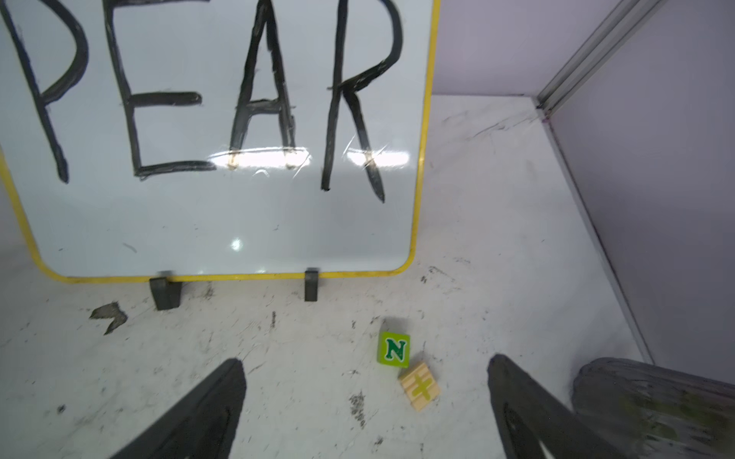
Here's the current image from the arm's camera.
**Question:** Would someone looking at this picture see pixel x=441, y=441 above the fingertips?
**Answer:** No.

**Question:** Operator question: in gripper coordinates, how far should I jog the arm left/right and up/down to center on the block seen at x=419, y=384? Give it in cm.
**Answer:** The gripper should go 5.5 centimetres to the right and 15.9 centimetres down.

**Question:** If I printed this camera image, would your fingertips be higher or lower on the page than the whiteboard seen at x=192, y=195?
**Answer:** In the camera image, the fingertips appear lower than the whiteboard seen at x=192, y=195.

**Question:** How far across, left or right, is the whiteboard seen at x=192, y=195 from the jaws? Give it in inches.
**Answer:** Roughly 6.0 inches to the left.

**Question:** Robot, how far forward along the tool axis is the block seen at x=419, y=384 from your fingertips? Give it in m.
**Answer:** Roughly 0.100 metres.

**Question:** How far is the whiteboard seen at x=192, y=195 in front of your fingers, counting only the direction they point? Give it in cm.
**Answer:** That'd be 15.1 centimetres.

